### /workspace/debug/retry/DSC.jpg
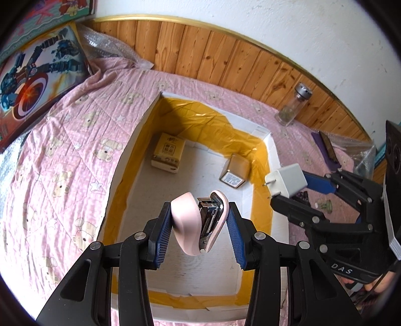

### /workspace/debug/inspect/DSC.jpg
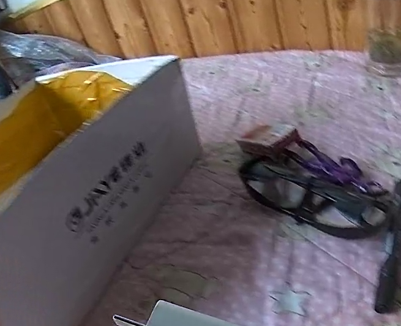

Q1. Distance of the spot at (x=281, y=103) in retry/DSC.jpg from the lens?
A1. 55 centimetres

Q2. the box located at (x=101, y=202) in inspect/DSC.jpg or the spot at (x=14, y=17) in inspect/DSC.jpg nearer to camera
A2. the box located at (x=101, y=202) in inspect/DSC.jpg

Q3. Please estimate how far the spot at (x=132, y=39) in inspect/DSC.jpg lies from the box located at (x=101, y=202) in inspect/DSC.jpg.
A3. 61 centimetres

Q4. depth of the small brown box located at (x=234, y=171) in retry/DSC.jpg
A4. 30 centimetres

